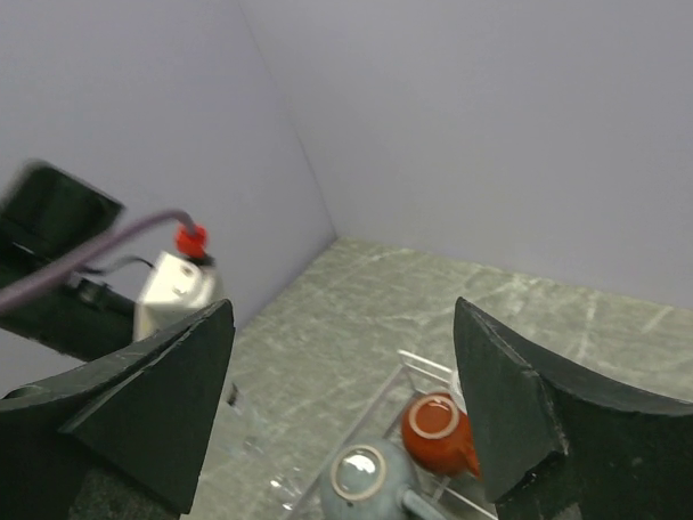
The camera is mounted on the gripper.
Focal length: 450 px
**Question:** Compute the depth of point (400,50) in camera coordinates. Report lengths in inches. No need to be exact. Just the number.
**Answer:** 24

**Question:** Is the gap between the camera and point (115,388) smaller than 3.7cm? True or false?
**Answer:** false

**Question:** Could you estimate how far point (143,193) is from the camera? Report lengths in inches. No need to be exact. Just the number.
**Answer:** 28

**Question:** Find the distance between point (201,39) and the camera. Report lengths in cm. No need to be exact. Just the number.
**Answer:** 73

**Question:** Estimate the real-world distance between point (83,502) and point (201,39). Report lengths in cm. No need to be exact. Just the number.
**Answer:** 79

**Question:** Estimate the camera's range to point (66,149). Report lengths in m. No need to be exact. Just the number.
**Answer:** 0.63

